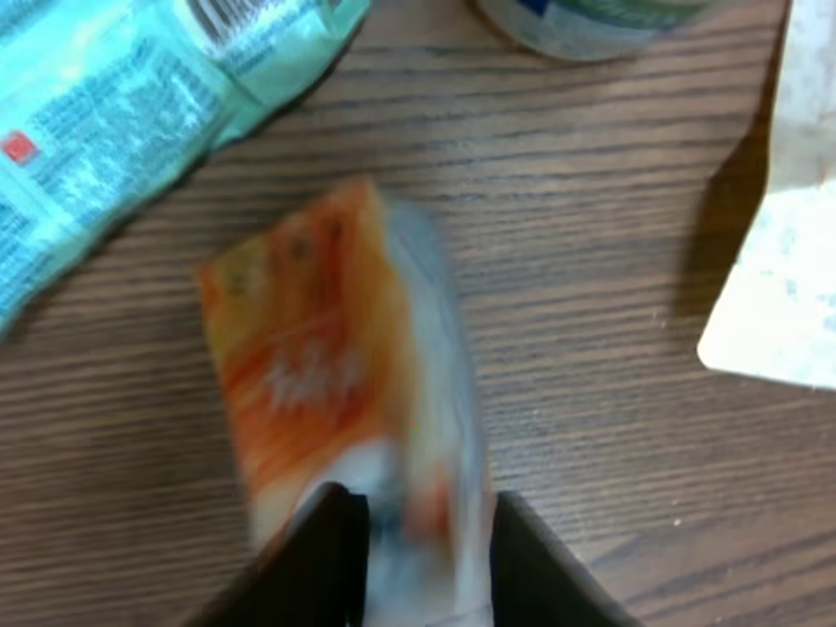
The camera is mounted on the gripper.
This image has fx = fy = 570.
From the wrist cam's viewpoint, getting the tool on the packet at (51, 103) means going up.
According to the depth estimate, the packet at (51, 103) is 4.4 in from the camera.
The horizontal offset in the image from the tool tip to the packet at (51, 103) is 2.9 in left.
